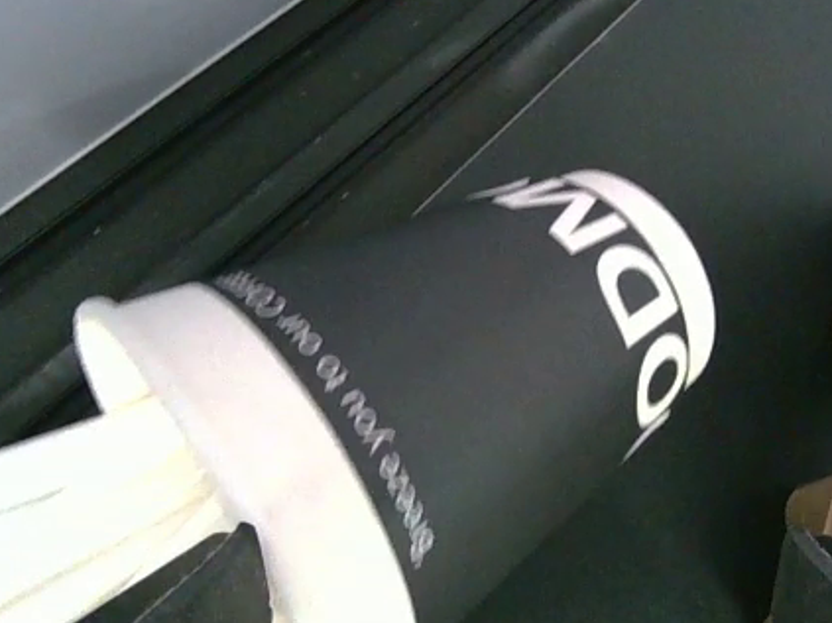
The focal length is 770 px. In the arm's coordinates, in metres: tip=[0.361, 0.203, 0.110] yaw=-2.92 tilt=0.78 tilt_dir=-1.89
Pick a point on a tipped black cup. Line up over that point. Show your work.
Tipped black cup: at (476, 366)
Going straight down, the gripper lands at: (440, 553)
Gap right in the picture ≈ 0.007 m
Gap up in the picture ≈ 0.030 m
Picture right, in the arm's axes = (cos(yaw), sin(yaw)) = (cos(-2.92), sin(-2.92)) = (-0.976, -0.220)
Picture up, in the arm's axes = (-sin(yaw), cos(yaw)) = (0.220, -0.976)
Move = gap right · picture right + gap up · picture up = 0.007 · (-0.976, -0.220) + 0.030 · (0.220, -0.976) = (0.000, -0.031) m
New position = tip + move = (0.361, 0.203) + (0.000, -0.031) = (0.361, 0.172) m
Length of the move = √(0.000² + (-0.031)²) = 0.031 m
Already lined up (within 0.02 m)? 0.031 ≥ 0.02, so no
